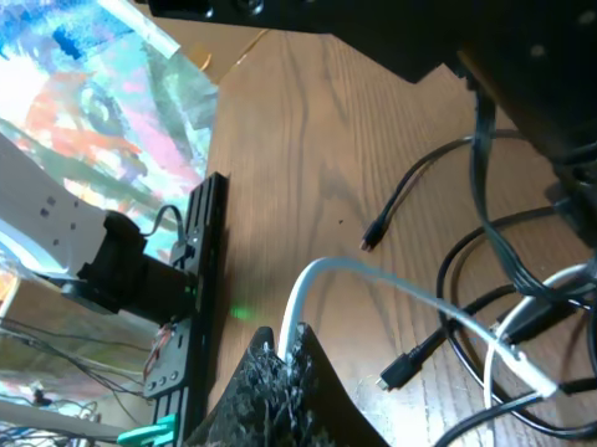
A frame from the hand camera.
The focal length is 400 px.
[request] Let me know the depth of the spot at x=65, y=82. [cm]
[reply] The depth of the spot at x=65, y=82 is 85.8 centimeters.
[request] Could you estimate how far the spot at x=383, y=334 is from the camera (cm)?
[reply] Measured from the camera, the spot at x=383, y=334 is 28.1 centimeters away.
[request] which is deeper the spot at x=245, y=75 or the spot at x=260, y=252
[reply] Comparing the spot at x=260, y=252 and the spot at x=245, y=75, the more distant object is the spot at x=245, y=75.
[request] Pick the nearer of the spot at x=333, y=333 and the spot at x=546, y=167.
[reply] Between the spot at x=333, y=333 and the spot at x=546, y=167, the one closer to the camera is the spot at x=546, y=167.
